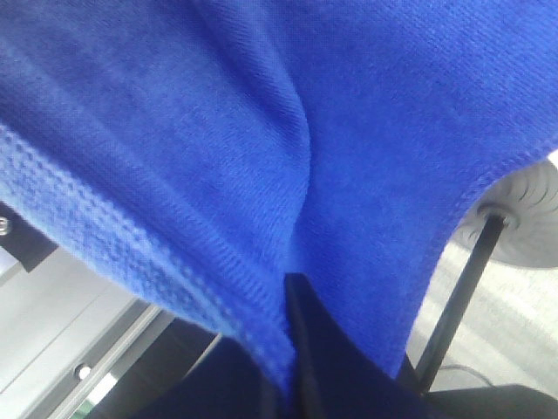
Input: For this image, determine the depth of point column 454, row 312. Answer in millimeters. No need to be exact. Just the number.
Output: 841
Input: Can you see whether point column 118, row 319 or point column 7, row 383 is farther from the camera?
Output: point column 118, row 319
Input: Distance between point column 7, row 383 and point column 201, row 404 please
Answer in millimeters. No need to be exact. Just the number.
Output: 347
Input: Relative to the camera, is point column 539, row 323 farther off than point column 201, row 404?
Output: yes
